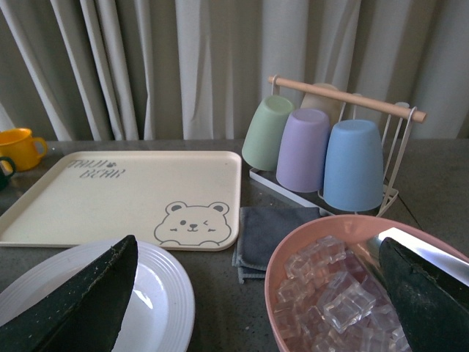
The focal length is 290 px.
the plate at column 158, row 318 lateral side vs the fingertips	left
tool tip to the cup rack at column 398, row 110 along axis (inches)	11.4
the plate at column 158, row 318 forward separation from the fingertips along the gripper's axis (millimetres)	116
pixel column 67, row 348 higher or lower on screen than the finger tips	lower
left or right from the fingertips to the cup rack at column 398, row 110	right
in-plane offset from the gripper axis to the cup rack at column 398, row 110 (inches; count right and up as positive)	7.9, -1.5
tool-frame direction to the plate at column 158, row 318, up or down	down
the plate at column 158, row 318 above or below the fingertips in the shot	below
